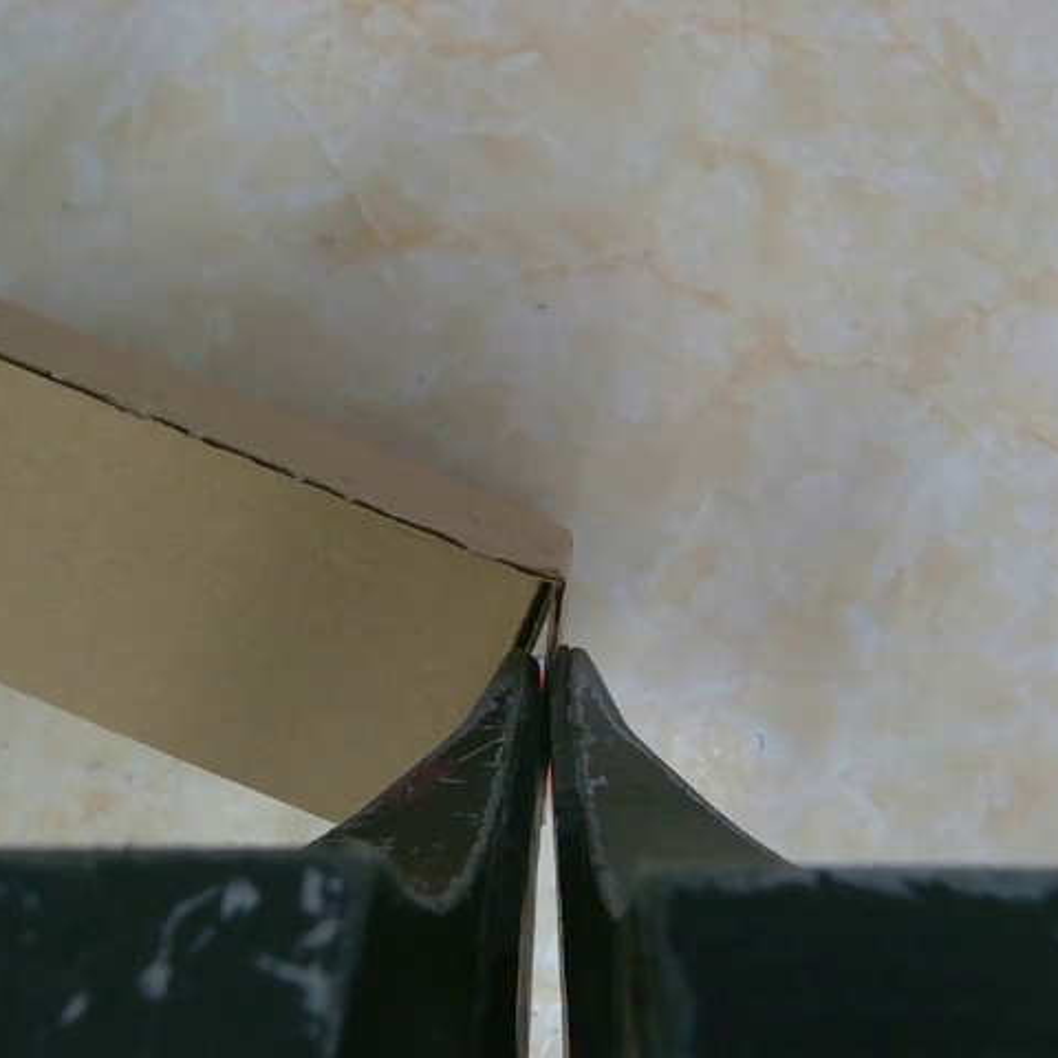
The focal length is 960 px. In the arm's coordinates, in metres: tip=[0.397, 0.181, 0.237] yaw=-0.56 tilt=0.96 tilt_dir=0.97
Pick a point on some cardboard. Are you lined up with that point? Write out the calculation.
Cardboard: at (135, 545)
Going straight down, the gripper lands at: (530, 640)
Error right in the picture ≈ -0.077 m
Error up in the picture ≈ 0.020 m
Picture right, in the arm's axes = (cos(yaw), sin(yaw)) = (cos(-0.56), sin(-0.56)) = (0.847, -0.531)
Picture up, in the arm's axes = (-sin(yaw), cos(yaw)) = (0.531, 0.847)
Move = error right × picture right + error up × picture up = -0.077 × (0.847, -0.531) + 0.020 × (0.531, 0.847) = (-0.055, 0.058) m
Target = tip + move = (0.397, 0.181) + (-0.055, 0.058) = (0.342, 0.239) m
Distance to move = √((-0.055)² + 0.058²) = 0.080 m
Lined up (within 0.02 m)? 0.080 ≥ 0.02, so no
